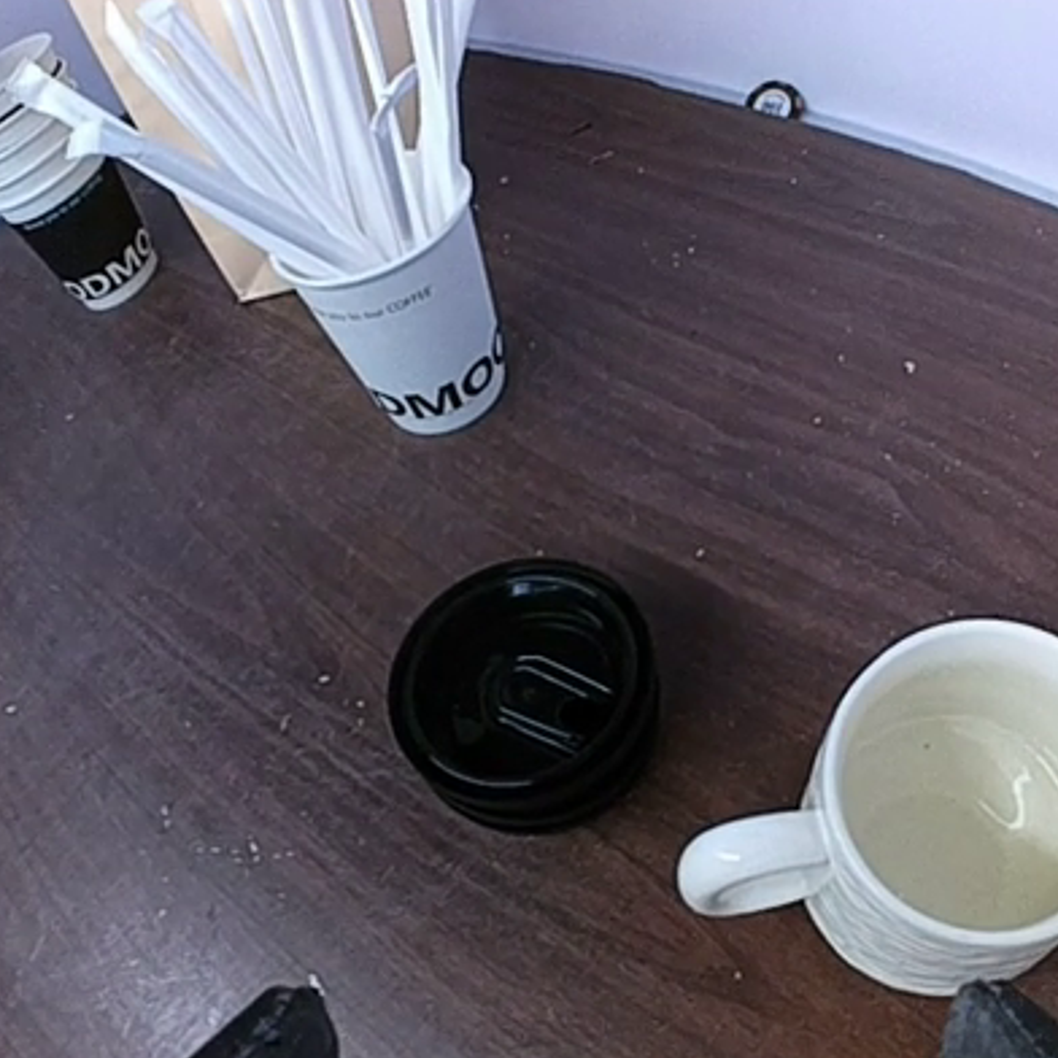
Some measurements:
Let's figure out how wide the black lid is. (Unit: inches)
About 3.5 inches, judging by the image.

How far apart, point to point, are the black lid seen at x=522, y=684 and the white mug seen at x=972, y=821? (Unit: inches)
6.3 inches

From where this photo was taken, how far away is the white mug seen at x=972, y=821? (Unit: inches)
Maybe 11.2 inches.

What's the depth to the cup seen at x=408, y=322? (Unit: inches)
13.9 inches, roughly.

